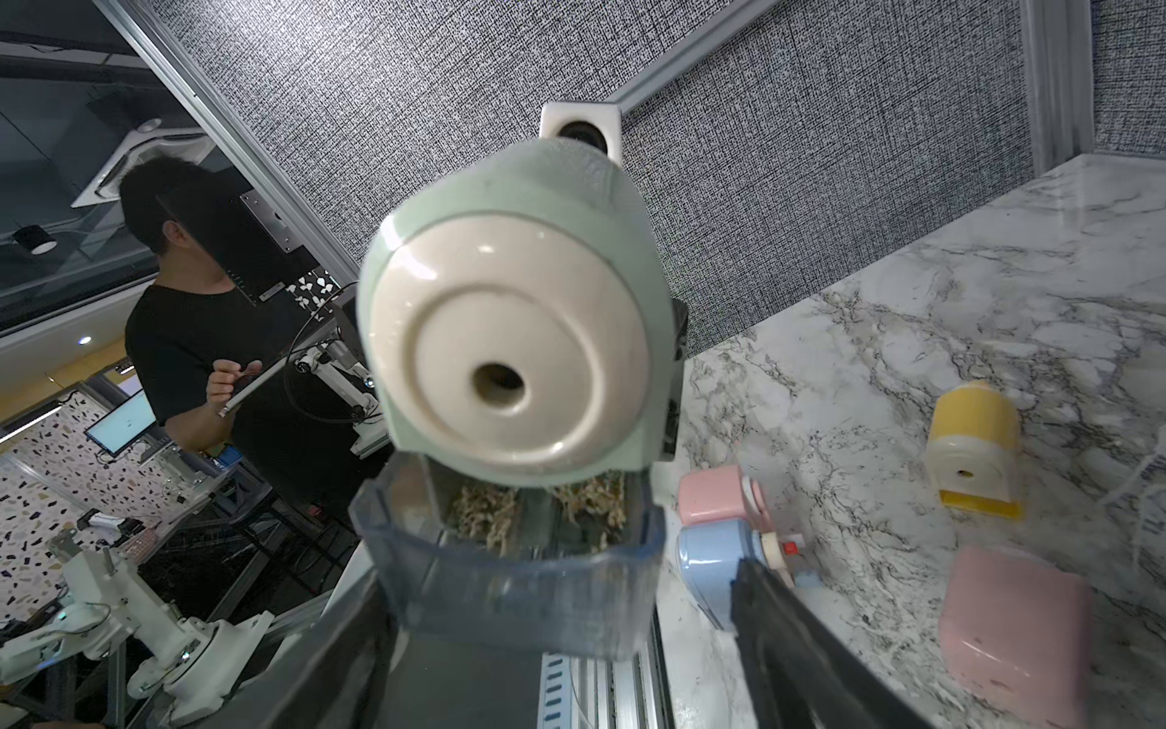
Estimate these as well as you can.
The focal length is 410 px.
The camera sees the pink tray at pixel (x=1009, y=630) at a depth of 225 mm.
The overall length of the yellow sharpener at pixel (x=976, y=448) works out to 100 mm.
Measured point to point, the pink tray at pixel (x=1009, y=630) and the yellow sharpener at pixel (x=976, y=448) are 116 mm apart.
